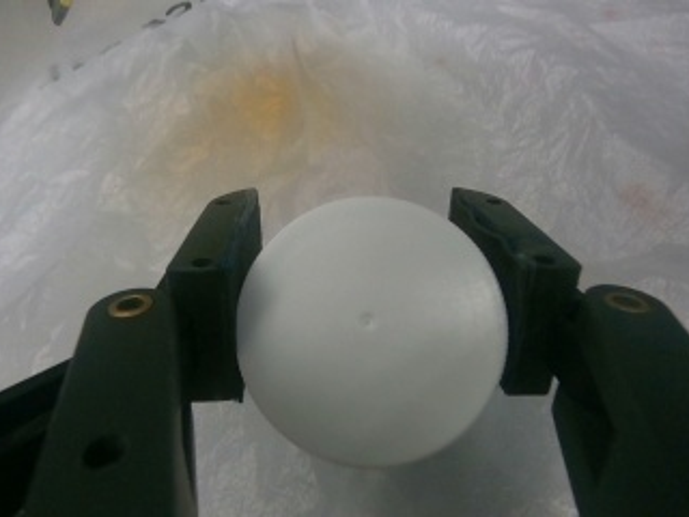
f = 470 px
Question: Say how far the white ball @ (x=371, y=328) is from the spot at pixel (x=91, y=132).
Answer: ~0.185 m

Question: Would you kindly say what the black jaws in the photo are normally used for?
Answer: Gripping and holding objects

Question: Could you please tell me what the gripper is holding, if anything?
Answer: A round white object

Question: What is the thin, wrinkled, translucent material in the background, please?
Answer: Plastic sheet or bag

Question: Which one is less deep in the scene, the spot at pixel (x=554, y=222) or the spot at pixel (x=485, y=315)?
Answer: The spot at pixel (x=485, y=315)

